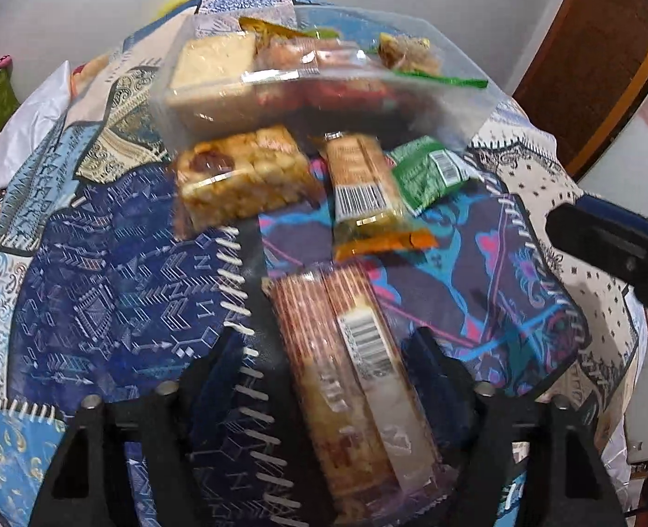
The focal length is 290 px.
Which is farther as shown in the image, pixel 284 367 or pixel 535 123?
pixel 535 123

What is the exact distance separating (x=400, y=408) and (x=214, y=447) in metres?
0.078

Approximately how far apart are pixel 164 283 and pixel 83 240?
0.087m

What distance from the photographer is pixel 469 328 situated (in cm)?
13.3

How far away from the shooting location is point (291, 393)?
11.1 centimetres

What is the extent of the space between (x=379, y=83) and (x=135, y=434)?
7.92 inches

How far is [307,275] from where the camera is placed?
4.86 inches

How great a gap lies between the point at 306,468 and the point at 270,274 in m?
0.095

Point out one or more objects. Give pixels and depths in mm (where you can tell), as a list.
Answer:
- clear plastic bin (443,111)
- peanut brittle block (244,176): 139 mm
- long wafer pack (355,375): 99 mm
- wooden door (605,51)
- barcode (363,190): 139 mm
- green packet (429,174): 166 mm

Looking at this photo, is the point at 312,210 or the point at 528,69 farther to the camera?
the point at 528,69

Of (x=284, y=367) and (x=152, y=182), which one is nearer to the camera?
(x=284, y=367)

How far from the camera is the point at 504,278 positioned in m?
0.152

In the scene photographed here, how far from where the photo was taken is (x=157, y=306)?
12.7 cm

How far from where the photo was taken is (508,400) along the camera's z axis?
6.3 centimetres

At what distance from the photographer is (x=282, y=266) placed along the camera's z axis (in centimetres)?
14.6

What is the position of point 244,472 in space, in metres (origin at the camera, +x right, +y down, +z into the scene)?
(-0.033, 0.086, 0.091)

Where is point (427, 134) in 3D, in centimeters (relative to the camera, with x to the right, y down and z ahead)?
(8.2, -10.3, 20.0)

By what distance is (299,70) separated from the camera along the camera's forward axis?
0.437ft
